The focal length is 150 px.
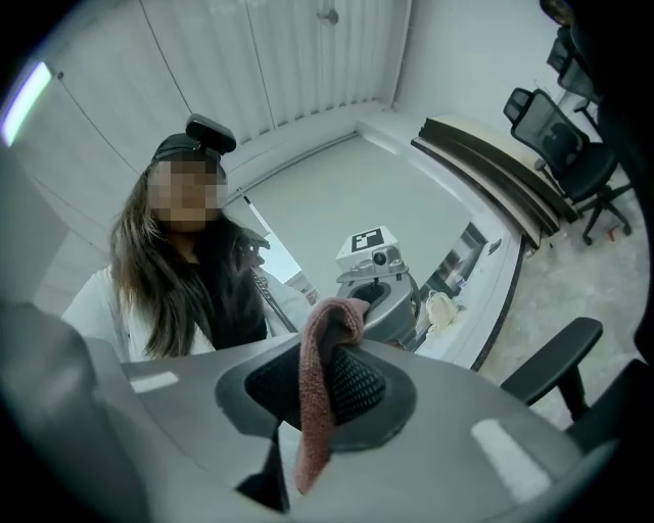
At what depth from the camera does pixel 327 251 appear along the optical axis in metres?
1.23

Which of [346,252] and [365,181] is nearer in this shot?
[346,252]

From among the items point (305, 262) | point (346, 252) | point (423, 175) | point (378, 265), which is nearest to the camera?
point (378, 265)

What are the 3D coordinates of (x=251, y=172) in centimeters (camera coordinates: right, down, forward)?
(-80.1, -98.6, 154.5)

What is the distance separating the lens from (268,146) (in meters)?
1.48

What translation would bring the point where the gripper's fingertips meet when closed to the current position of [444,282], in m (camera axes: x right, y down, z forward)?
(1.030, 0.150, 0.989)

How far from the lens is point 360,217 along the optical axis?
1.33m

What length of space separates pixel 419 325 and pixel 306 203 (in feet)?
4.87

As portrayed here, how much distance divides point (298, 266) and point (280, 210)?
606 millimetres

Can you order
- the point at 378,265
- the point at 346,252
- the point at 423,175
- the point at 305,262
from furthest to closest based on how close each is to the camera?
the point at 423,175 → the point at 305,262 → the point at 346,252 → the point at 378,265

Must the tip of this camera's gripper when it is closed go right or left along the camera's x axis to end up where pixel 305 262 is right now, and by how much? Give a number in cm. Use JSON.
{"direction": "left", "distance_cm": 12.8}

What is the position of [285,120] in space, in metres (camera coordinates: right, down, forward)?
(-0.448, -1.701, 1.498)

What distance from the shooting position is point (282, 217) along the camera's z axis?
4.587ft

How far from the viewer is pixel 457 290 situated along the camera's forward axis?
3.383 ft

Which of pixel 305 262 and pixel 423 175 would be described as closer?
pixel 305 262

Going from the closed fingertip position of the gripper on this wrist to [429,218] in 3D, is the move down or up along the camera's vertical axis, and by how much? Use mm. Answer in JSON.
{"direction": "up", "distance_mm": 432}

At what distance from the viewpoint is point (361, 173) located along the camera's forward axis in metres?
1.56

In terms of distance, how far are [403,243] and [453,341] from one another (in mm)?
815

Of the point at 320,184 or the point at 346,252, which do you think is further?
the point at 320,184

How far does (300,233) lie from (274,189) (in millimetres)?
677

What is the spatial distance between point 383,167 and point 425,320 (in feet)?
5.44

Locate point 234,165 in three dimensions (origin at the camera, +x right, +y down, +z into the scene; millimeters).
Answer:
(-957, -1012, 1412)

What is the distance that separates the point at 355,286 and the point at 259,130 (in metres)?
2.08

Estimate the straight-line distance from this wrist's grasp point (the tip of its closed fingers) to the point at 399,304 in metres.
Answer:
0.08

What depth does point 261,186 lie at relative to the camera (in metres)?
1.61

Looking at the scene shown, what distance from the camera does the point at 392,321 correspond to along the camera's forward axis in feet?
0.43

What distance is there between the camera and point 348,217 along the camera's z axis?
4.391 feet
